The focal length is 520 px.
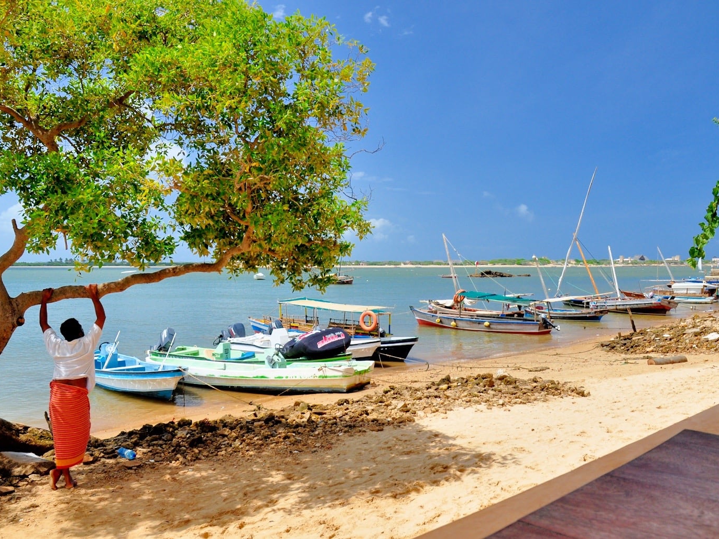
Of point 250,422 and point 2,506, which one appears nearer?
point 2,506

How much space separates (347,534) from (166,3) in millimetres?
8007

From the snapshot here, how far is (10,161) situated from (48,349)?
270 centimetres

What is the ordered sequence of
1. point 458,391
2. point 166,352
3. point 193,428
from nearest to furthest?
1. point 193,428
2. point 458,391
3. point 166,352

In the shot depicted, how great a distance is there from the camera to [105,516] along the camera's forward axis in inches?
242

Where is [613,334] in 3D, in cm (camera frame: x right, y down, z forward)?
(1557, 398, 3164)

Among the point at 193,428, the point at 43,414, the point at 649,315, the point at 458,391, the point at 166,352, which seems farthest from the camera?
the point at 649,315

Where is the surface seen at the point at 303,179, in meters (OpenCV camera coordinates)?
(-0.80, -1.29, 7.40)

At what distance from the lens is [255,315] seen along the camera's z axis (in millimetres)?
47077

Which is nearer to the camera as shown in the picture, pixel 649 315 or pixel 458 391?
pixel 458 391

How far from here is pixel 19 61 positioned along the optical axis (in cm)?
783

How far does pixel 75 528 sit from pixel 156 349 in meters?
16.8

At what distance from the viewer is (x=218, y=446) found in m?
8.79

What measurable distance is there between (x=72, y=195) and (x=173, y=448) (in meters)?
4.43

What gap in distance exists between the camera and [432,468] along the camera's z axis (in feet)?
23.3

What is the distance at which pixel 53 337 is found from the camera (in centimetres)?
646

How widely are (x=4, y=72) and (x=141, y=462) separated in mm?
6156

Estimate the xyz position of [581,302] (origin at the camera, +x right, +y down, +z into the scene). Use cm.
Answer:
(1790, 266, 4154)

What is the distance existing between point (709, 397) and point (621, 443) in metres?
3.91

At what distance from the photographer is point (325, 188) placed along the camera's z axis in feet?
25.8

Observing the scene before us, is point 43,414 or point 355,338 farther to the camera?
point 355,338

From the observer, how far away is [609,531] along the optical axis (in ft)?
3.58

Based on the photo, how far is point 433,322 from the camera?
36.0 meters
